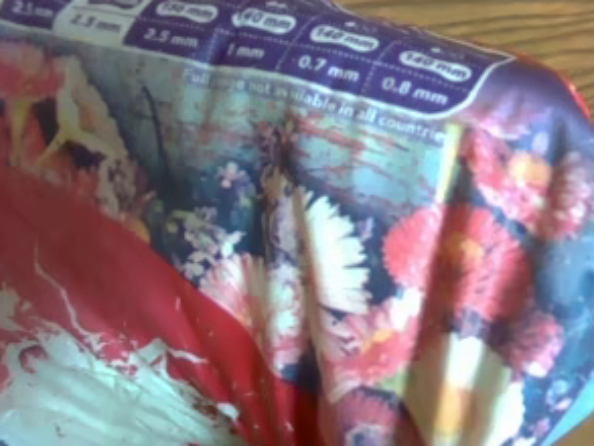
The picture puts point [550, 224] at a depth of 72 millimeters.
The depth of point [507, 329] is 70 millimeters.
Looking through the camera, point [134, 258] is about 89 millimeters away.
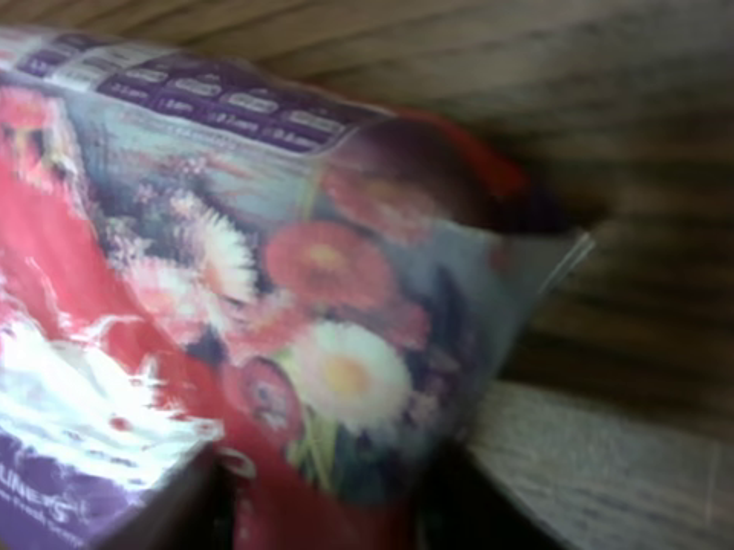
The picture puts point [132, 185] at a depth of 77 millimeters.
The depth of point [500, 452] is 116 millimeters.
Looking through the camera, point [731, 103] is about 84 millimeters away.
